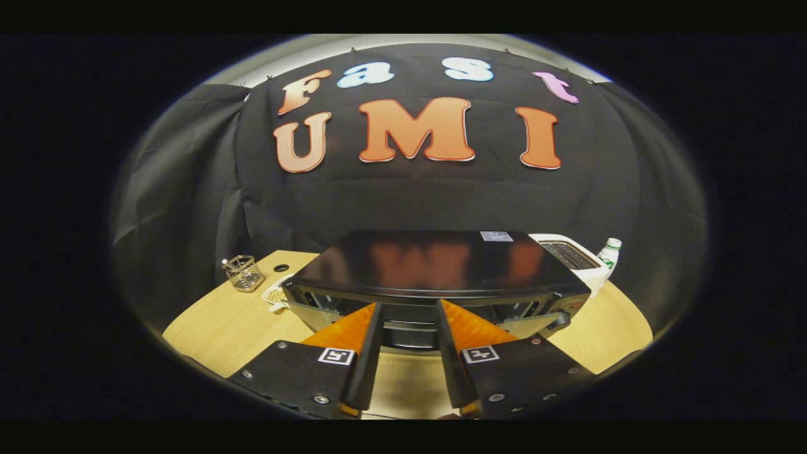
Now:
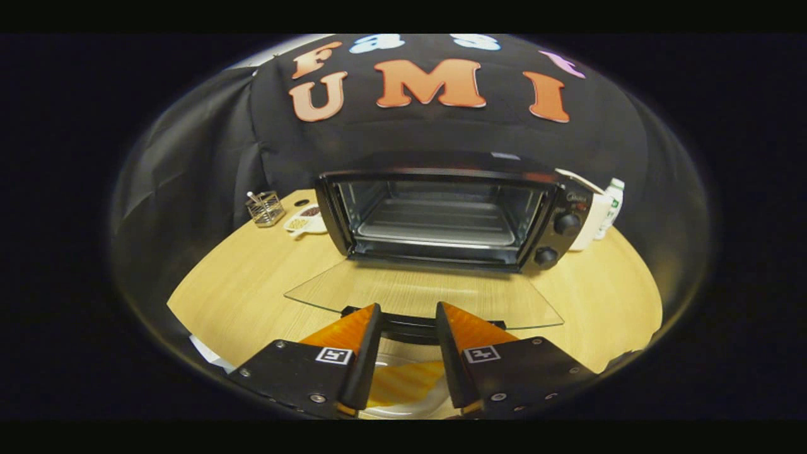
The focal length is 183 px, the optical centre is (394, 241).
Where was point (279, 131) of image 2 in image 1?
[262, 178]
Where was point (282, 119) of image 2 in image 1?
[266, 163]
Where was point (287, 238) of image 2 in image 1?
[266, 309]
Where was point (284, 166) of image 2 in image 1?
[266, 220]
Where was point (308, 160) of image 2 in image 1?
[289, 217]
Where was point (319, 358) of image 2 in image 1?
on the gripper
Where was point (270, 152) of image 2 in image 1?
[252, 202]
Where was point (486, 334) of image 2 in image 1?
on the gripper
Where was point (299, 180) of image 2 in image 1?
[281, 236]
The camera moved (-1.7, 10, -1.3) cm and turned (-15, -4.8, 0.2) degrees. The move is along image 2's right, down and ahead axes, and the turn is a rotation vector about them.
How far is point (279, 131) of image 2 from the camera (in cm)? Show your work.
In image 1: (262, 178)
Lens distortion: too large to triangulate
Estimated depth ~ 62.0 cm
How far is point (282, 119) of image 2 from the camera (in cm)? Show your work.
In image 1: (266, 163)
Lens distortion: too large to triangulate
Estimated depth ~ 58.0 cm
